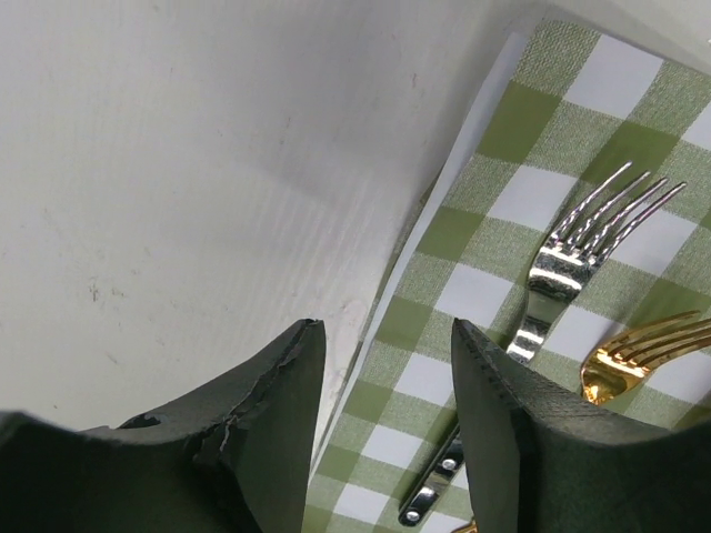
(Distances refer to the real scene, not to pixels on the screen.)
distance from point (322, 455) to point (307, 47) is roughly 20 cm
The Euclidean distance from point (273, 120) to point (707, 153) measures 15 cm.
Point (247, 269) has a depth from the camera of 21 cm.
